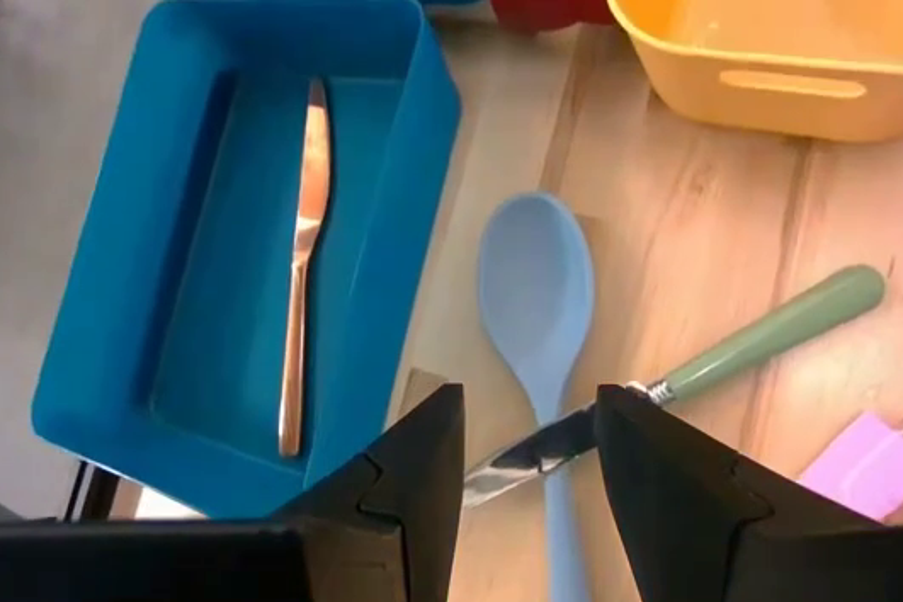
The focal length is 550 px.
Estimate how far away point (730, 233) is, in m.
0.251
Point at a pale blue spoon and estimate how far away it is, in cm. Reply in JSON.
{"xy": [531, 323], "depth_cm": 26.2}
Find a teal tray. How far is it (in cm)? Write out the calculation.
Pixel: (119, 323)
Opposite edges: (93, 197), (417, 288)
Apparent size = √((417 - 93)² + (288 - 197)²) = 337 px
Real size ≈ 19.0 cm
Distance from the camera = focal length × real size / apparent size = 550 × 19.0 / 337 = 31.0 cm
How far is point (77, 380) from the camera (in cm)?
31.1
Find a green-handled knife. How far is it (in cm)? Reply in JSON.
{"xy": [749, 347], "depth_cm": 23.6}
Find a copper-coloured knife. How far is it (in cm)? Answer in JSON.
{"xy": [301, 255], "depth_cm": 32.1}
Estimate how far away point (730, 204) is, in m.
0.253
